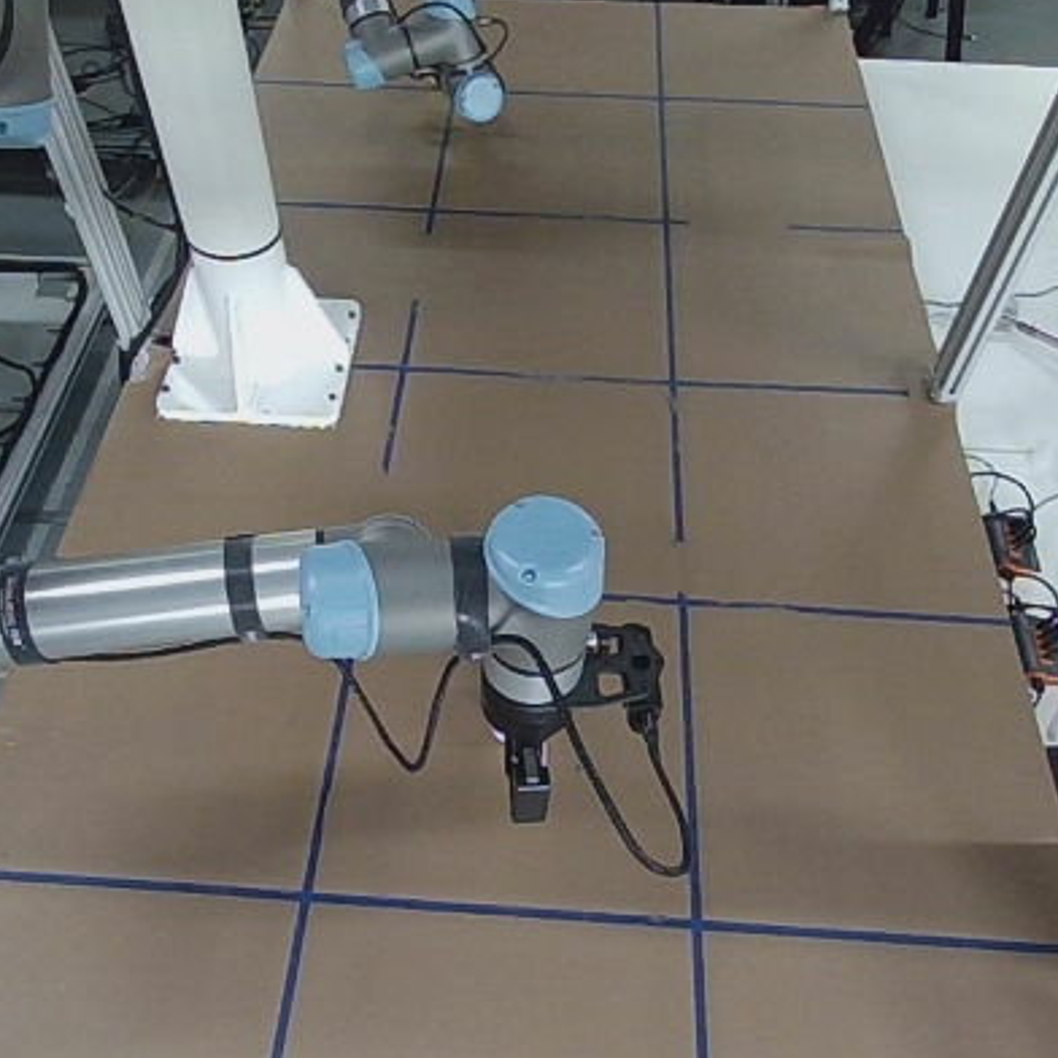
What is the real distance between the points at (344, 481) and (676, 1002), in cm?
77.8
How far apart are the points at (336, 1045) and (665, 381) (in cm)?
100.0
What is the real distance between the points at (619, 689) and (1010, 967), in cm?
56.9
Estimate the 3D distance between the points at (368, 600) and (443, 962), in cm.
51.1
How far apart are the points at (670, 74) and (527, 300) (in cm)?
77.2
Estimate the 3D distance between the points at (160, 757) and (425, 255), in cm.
95.7
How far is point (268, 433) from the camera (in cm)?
140.2
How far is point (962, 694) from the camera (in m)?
1.160
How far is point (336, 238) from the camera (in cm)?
166.9
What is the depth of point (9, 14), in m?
0.617
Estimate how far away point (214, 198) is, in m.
1.201
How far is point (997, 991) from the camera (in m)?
0.972
